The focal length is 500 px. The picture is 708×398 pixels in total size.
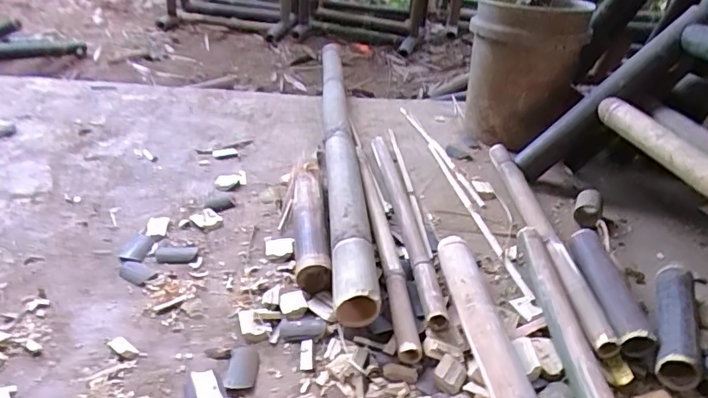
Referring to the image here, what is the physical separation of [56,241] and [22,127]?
1.790 ft

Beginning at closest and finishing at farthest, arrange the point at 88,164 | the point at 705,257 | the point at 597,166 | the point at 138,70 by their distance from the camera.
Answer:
the point at 705,257 → the point at 88,164 → the point at 597,166 → the point at 138,70

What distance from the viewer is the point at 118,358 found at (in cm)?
68.9

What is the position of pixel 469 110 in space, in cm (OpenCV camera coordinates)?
(31.2, -24.0, 135.5)

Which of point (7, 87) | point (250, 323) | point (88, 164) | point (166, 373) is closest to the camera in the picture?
point (166, 373)

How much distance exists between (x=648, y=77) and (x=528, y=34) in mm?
267

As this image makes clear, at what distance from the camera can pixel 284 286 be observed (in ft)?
2.721

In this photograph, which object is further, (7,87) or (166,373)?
(7,87)

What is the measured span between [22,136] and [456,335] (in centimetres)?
110.2

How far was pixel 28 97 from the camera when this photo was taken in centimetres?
137.6

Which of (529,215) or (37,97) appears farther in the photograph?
(37,97)

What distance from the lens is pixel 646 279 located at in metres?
0.903

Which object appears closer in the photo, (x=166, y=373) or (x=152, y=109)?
(x=166, y=373)

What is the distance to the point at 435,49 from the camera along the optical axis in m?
2.620

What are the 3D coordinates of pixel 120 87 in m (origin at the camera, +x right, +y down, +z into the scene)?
(-0.715, -0.340, 1.531)

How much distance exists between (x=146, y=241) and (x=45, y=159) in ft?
1.421

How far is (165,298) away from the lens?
789 millimetres

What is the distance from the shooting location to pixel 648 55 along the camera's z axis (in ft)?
3.499

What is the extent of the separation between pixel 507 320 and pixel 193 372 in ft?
1.567

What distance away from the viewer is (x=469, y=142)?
53.05 inches

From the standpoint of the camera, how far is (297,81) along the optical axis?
2.167m

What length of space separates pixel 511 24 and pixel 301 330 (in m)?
0.804

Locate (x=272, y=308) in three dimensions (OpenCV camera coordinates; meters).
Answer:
(-0.127, 0.171, 0.785)
